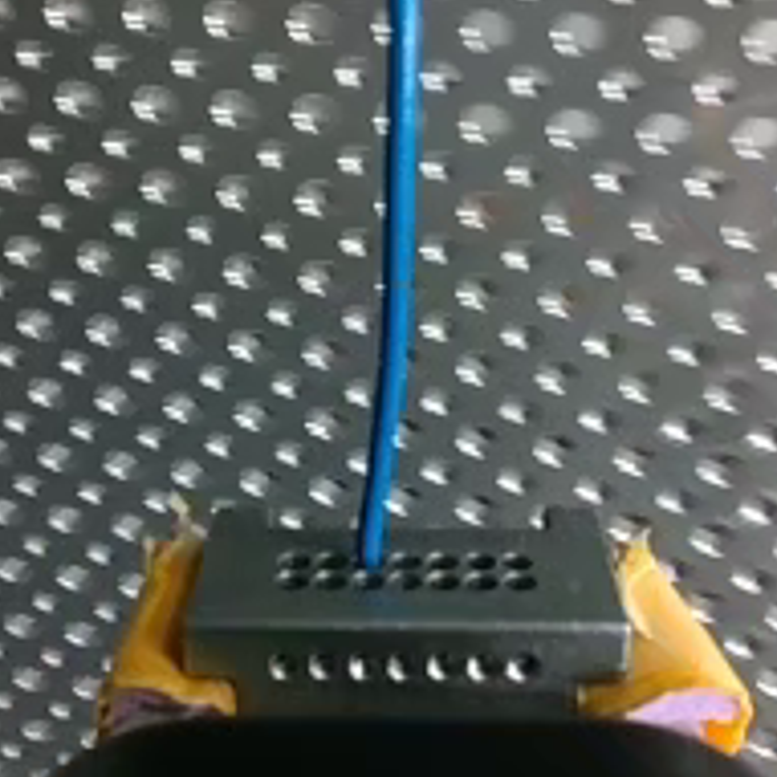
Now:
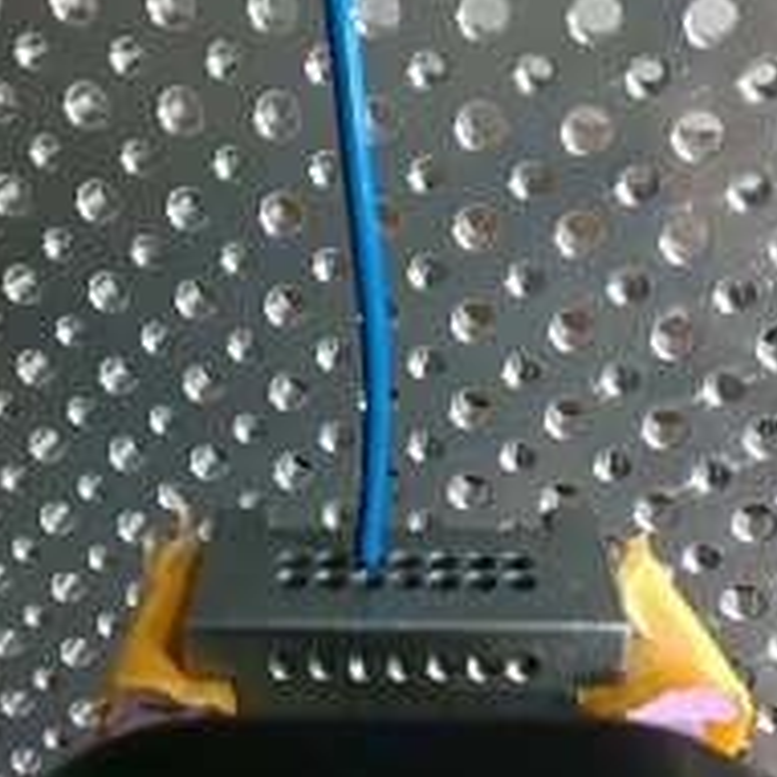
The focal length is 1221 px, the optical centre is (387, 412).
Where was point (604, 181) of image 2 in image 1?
[672, 261]
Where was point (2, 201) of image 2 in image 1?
[162, 269]
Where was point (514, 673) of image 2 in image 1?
moved
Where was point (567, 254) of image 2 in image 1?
[640, 321]
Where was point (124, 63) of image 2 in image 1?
[272, 159]
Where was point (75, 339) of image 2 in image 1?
[216, 385]
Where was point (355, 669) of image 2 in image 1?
moved
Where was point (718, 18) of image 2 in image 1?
[769, 133]
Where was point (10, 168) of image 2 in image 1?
[171, 243]
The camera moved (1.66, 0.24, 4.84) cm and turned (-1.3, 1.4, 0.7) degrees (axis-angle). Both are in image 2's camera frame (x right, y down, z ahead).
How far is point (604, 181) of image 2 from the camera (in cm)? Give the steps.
Match in image 1: (672, 261)
Lens distortion: small
With the camera's turn undone = (672, 261) rotated by (1.3, -1.4, -0.7) degrees = (640, 230)
Disparity in y = 230 − 181 = 49 px
Pixels from centre = 230 − 412 = -182 px
Depth = (focal length × move down − pixels from centre × move ahead) / disparity = (1221 × 0.24 − (-182) × 4.84) / 49 = (293.04 − (-880.88)) / 49 = 1173.92 / 49 = 24.0 cm
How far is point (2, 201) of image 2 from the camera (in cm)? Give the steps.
Match in image 1: (162, 269)
Lens distortion: small
With the camera's turn undone = (162, 269) rotated by (1.3, -1.4, -0.7) degrees = (128, 243)
Disparity in x = 128 − 2 = 126 px
Pixels from centre = 128 − 387 = -259 px
Depth = (focal length × move right − pixels from centre × move ahead) / disparity = (1221 × 1.66 − (-259) × 4.84) / 126 = (2026.86 − (-1253.56)) / 126 = 3280.42 / 126 = 26.0 cm
